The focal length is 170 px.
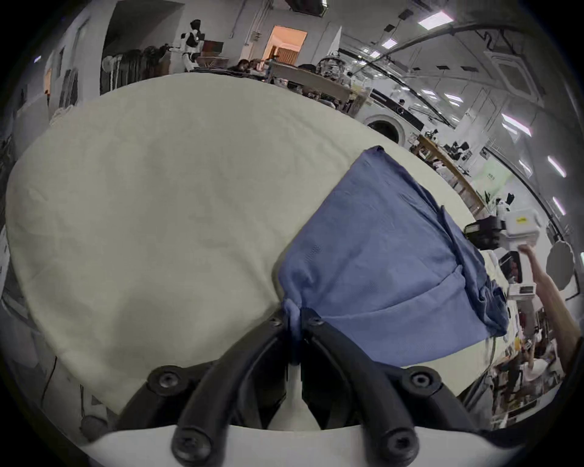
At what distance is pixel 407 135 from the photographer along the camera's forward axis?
45.82 inches

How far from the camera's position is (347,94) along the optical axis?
3.734ft

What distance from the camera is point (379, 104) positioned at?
3.426ft

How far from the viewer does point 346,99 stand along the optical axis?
1.233 meters

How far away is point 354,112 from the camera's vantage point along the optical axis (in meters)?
1.222
